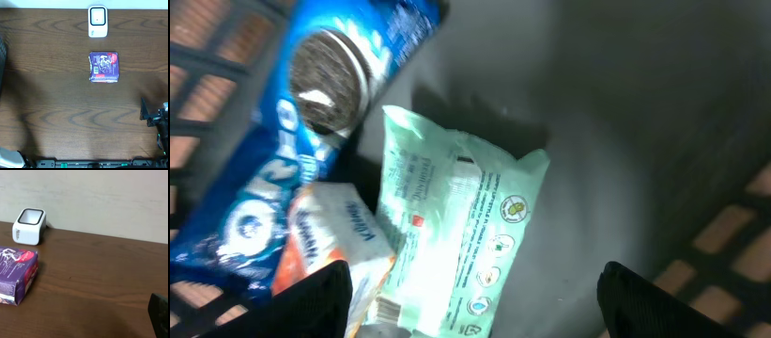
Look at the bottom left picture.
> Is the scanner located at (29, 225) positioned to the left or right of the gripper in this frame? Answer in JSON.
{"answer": "left"}
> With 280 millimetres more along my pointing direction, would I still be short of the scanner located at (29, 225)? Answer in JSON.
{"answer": true}
